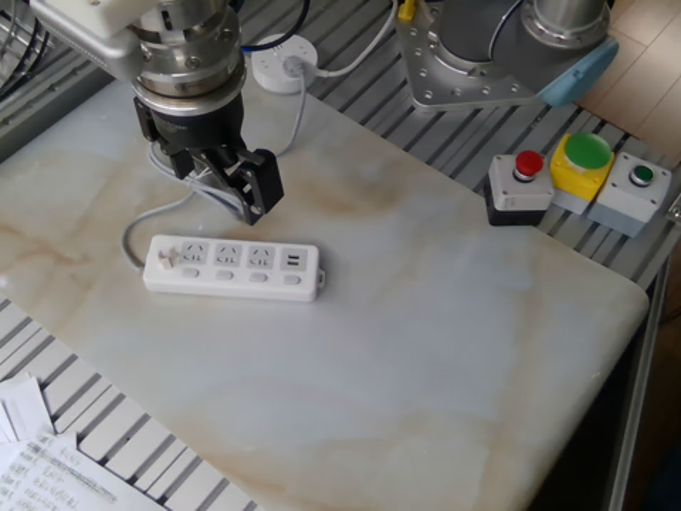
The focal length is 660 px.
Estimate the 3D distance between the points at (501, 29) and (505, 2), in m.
0.036
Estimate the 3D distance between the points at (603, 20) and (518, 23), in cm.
11.5
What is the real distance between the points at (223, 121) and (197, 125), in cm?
2.1
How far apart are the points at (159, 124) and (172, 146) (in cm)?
7.1
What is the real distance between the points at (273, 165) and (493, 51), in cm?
50.8
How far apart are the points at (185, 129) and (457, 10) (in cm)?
57.0
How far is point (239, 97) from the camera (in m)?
0.521
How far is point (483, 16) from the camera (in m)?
0.909
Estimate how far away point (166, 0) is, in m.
0.413
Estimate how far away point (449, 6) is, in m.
0.947
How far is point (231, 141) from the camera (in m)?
0.538
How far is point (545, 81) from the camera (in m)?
0.877
